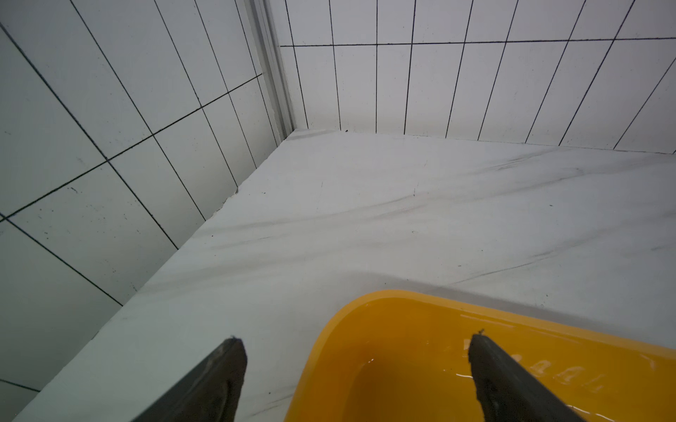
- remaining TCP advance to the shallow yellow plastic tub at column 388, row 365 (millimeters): 42
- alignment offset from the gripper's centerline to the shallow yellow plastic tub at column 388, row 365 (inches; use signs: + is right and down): (+1.3, +3.2)
